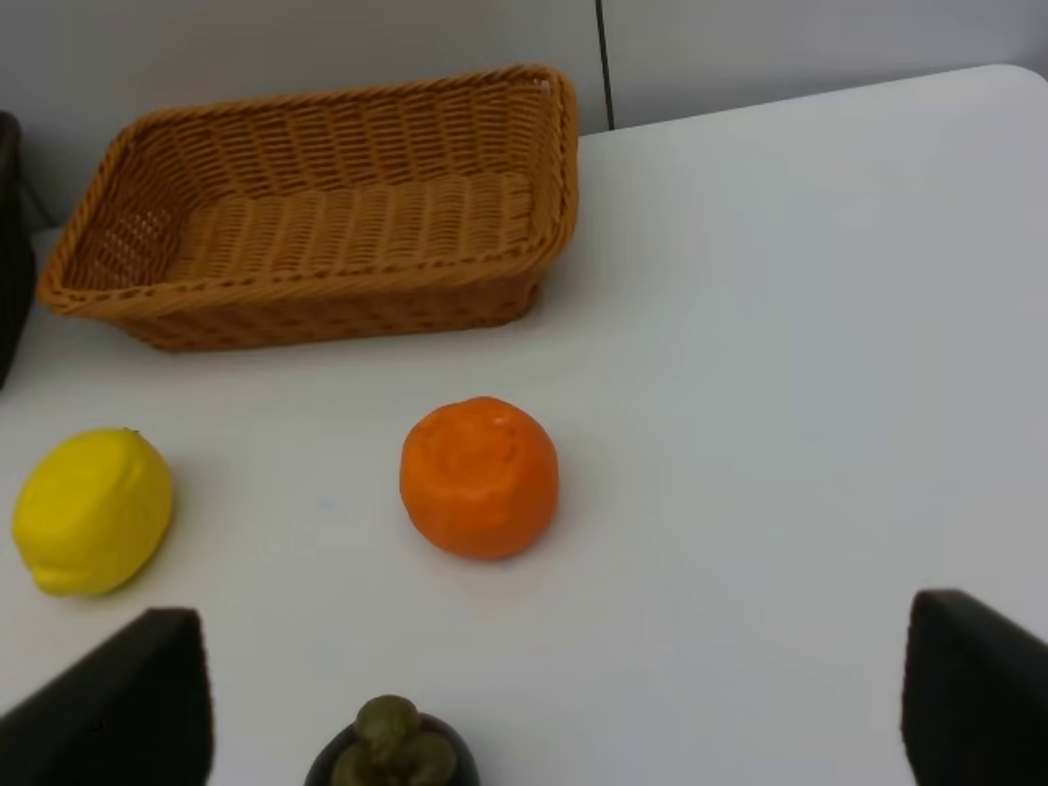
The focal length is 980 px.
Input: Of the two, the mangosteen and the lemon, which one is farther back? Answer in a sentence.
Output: Of the mangosteen and the lemon, the more remote from the camera is the lemon.
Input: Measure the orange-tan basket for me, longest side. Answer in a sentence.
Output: A ruler laid along the orange-tan basket would read about 291 millimetres.
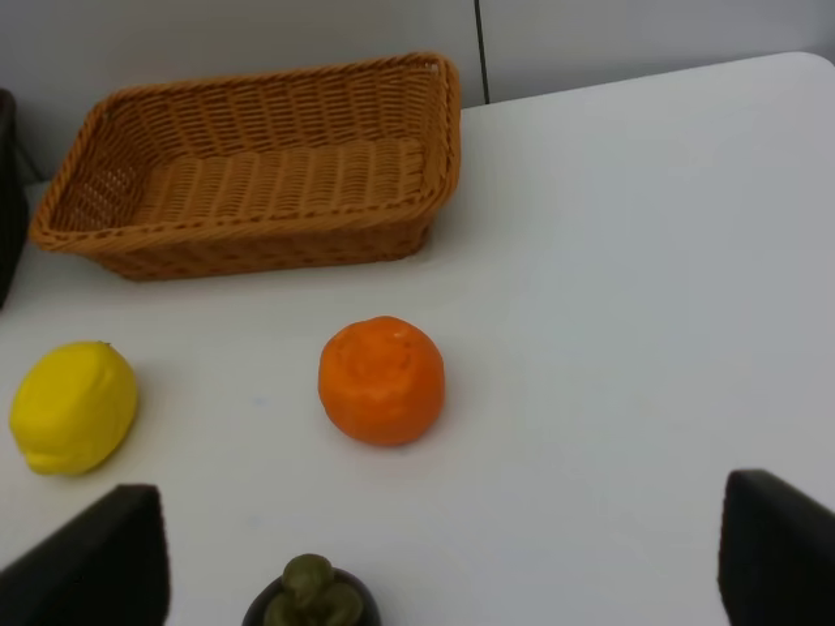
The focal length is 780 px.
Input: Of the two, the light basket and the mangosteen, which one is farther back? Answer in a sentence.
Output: Of the light basket and the mangosteen, the more remote from the camera is the light basket.
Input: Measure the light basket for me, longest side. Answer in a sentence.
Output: A ruler laid along the light basket would read about 291 millimetres.
